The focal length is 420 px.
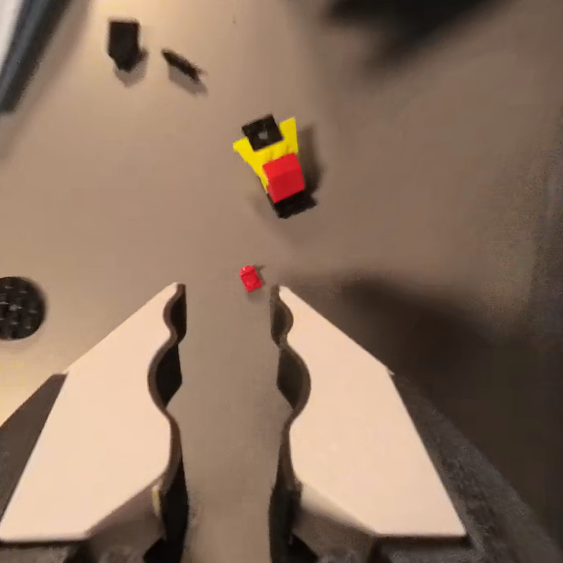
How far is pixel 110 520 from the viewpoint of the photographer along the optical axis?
58 millimetres

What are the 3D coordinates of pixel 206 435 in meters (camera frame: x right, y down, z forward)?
(-0.037, 0.076, 0.194)

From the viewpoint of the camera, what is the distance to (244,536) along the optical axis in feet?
0.612

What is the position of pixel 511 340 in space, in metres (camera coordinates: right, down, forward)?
(0.110, 0.031, 0.218)

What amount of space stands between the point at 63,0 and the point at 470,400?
0.953 feet

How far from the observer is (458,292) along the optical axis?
0.220 m

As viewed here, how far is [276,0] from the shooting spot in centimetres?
24.1

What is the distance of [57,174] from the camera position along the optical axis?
0.212 metres

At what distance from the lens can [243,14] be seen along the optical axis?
0.780ft

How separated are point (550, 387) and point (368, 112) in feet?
0.509

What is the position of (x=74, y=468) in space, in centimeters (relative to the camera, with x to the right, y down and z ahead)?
(-3.6, 3.2, 6.6)

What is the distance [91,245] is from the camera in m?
0.207

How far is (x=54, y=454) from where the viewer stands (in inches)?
2.68

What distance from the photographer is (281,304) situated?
0.126 meters
